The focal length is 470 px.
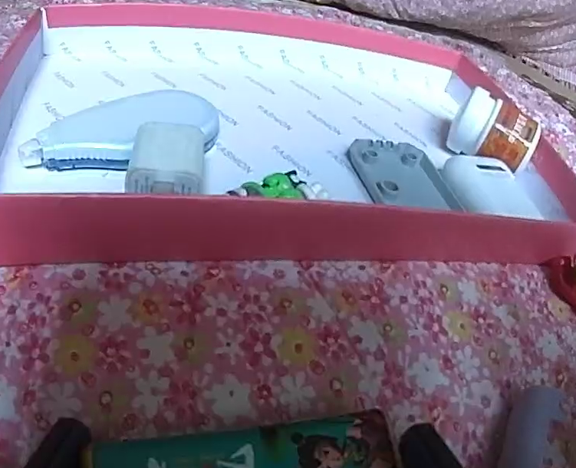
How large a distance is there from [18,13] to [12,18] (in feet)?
0.14

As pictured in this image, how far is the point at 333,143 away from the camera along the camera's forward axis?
22.9cm

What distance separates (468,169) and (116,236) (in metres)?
0.16

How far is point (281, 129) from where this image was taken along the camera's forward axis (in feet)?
0.74

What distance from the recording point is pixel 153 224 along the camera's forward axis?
13.9 centimetres

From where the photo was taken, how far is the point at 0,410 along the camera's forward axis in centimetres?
10.4

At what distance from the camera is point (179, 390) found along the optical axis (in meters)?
0.12

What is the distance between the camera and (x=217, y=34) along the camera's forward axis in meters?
0.27

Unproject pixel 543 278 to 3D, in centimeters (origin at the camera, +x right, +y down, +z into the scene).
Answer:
(12.5, 1.8, 20.5)

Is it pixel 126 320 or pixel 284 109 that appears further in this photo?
pixel 284 109

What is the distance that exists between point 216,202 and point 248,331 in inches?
1.60

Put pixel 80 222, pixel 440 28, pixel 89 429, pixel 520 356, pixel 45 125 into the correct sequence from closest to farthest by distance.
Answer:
1. pixel 89 429
2. pixel 80 222
3. pixel 520 356
4. pixel 45 125
5. pixel 440 28

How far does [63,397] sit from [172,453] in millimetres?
39

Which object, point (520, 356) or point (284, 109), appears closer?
point (520, 356)

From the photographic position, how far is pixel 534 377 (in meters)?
0.16

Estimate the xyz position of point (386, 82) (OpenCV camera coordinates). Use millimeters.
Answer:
(68, -105, 307)

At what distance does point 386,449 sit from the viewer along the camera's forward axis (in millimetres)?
110

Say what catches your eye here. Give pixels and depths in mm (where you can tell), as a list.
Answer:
- green toy [277, 183]: 165 mm
- tape dispenser [131, 133]
- orange-labelled bottle [492, 130]: 228 mm
- pink tray [263, 240]: 156 mm
- grey plate [395, 173]: 216 mm
- white charger [166, 158]: 153 mm
